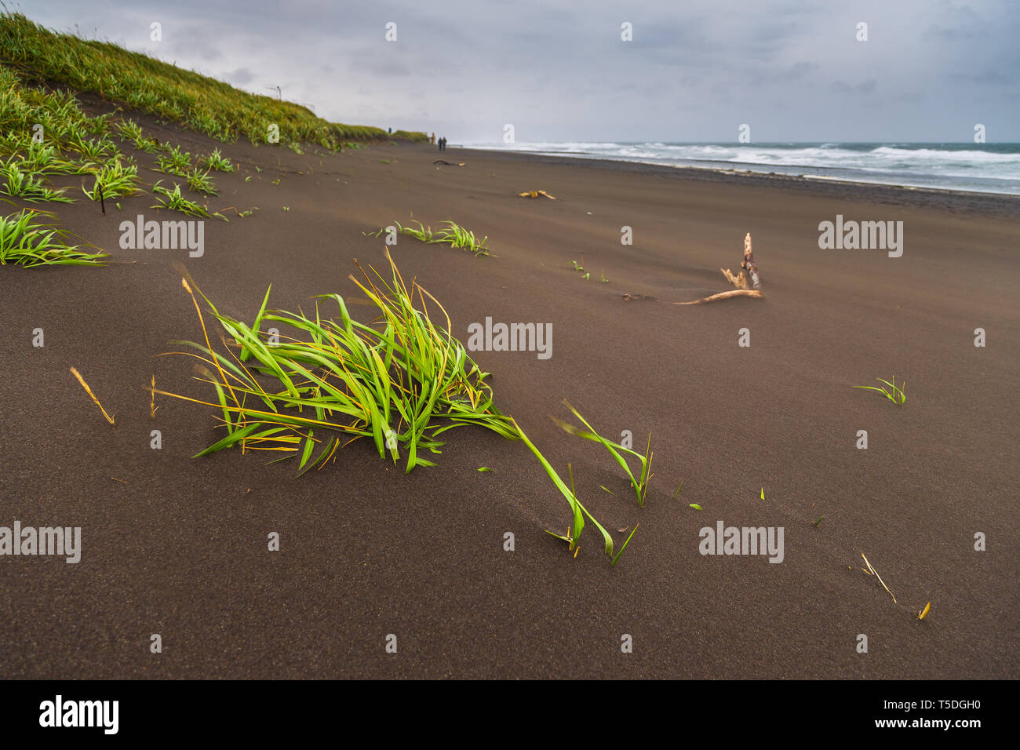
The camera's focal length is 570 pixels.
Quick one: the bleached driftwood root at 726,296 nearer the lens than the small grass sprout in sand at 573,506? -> no
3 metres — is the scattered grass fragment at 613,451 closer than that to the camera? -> yes
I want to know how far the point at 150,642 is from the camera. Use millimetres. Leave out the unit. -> 878
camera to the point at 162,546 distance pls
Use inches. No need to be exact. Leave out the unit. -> 40
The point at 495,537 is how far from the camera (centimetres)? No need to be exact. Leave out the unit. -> 114
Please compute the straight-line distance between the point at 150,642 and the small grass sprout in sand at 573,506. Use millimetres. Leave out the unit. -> 731
